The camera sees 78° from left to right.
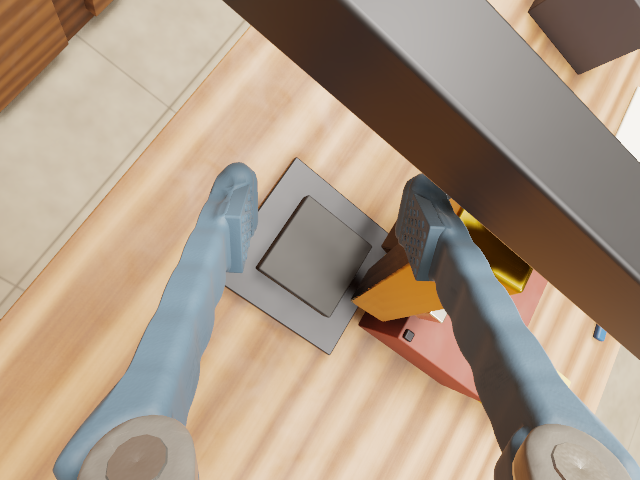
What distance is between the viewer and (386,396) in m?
0.451

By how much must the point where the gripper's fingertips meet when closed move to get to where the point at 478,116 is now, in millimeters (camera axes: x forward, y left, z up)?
(-73, -37, 16)

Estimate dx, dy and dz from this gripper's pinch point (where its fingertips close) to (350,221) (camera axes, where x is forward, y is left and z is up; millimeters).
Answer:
(253, -29, 4)

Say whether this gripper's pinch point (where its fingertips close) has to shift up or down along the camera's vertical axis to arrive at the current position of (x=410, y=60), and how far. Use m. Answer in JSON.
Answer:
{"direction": "up", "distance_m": 0.028}

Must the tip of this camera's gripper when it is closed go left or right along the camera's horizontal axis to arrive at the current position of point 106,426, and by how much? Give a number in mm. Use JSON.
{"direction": "left", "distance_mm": 43}

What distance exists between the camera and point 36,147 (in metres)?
0.987

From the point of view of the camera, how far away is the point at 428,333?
38.0 cm

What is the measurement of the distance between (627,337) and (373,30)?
0.493 feet

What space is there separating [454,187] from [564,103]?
38 mm

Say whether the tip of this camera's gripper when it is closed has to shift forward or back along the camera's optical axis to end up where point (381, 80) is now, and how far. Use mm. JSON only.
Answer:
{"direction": "back", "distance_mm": 69}

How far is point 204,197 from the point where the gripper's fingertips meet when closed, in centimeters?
23.8

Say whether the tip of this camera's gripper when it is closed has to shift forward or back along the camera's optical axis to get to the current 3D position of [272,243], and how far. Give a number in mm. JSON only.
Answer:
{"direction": "forward", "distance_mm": 213}

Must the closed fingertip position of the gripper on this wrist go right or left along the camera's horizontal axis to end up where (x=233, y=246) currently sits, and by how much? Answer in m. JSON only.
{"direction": "left", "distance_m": 0.035}

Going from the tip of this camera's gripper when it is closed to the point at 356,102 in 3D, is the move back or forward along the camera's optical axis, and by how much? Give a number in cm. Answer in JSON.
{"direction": "back", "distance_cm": 5.5}

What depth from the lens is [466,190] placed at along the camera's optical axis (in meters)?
0.129

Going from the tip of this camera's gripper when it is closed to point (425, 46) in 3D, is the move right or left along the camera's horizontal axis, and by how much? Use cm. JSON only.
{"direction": "right", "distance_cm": 2.2}

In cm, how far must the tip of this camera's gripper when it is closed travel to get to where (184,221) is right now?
23.8

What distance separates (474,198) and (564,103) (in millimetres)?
36

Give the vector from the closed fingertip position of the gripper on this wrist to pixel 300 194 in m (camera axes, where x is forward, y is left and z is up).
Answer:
(0.232, 0.024, 0.031)

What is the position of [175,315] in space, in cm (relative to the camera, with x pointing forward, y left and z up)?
(9.8, 3.6, -1.9)
